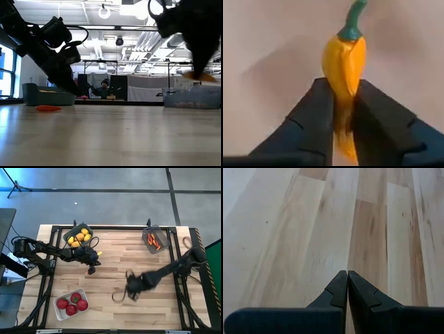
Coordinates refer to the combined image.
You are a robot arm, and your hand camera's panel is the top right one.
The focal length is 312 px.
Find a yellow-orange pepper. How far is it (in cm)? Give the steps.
Pixel: (345, 62)
Endpoints: (325, 77), (360, 80)
Apparent size = sqrt((360 - 325)^2 + (80 - 77)^2) = 35 px
Actual size ≈ 1.1 cm
Distance = focal length * actual size / apparent size = 312 * 1.1 / 35 = 9.8 cm
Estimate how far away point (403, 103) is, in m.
0.168
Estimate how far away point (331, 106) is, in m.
0.083
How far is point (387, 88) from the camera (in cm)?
16.7
